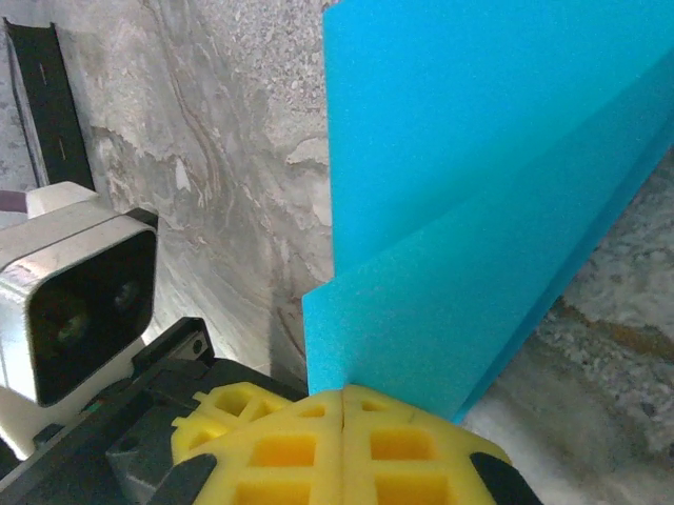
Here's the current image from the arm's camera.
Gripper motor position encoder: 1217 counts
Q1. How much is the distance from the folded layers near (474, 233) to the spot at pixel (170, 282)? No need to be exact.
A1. 26 cm

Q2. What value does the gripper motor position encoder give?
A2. The gripper motor position encoder reads 1217 counts.

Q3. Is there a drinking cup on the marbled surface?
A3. No, there is no drinking cup in view.

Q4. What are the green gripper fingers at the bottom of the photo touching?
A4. The gripper fingers are yellow, not green, and they are at the edge of a blue sheet.

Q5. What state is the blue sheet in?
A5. Folded over

